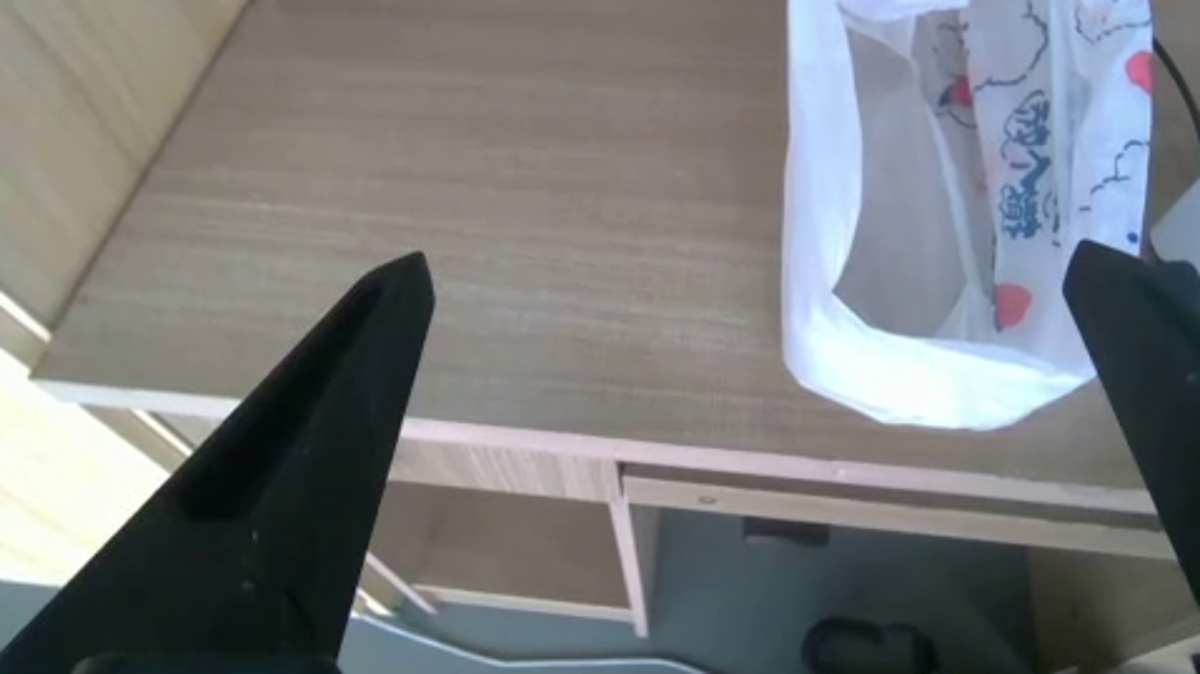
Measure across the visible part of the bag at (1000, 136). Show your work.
True span ≈ 17.6 cm
Edge pixels: (791, 131), (1147, 140)
Apparent span = √((1147 - 791)² + (140 - 131)²) = 356 px
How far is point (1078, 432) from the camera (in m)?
0.431
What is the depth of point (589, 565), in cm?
97.1
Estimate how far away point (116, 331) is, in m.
0.460
